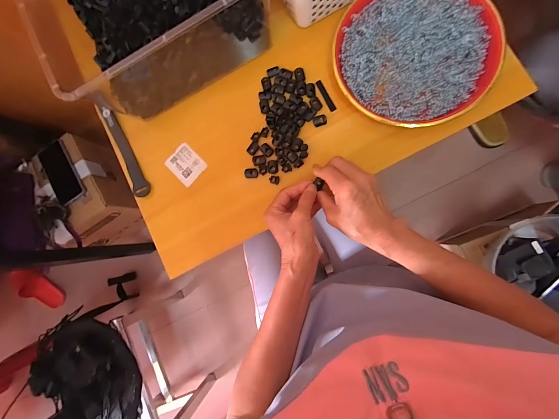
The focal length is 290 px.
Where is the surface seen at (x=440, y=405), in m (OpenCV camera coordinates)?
(0.109, 0.133, 0.196)

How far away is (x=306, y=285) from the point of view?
362 mm

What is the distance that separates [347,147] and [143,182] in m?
0.33

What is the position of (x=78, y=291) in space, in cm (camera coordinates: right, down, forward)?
(-71.2, 29.1, 101.3)

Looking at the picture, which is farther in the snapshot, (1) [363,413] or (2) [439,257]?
(2) [439,257]

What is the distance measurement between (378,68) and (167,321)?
3.148 feet

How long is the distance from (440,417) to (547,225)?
0.70m

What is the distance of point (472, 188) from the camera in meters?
0.87

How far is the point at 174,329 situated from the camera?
0.98 meters

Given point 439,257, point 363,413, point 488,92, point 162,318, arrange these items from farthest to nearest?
point 162,318
point 488,92
point 439,257
point 363,413

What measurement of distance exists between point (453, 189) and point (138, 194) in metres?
0.86

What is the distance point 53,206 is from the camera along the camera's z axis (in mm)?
738

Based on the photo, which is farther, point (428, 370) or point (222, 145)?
point (222, 145)

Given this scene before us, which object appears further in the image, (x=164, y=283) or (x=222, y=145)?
(x=164, y=283)

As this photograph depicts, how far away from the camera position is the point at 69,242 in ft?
2.48

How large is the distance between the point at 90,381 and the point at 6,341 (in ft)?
2.85

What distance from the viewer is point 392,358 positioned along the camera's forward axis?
23.7 centimetres

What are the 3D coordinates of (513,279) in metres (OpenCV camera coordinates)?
(0.495, 0.148, 0.614)

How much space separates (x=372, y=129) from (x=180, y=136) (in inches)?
11.76

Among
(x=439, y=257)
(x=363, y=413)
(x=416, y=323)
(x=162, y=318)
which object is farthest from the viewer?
(x=162, y=318)

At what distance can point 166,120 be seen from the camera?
0.46 meters

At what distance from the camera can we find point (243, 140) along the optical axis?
0.45 m

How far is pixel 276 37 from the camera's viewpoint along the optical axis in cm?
45.1
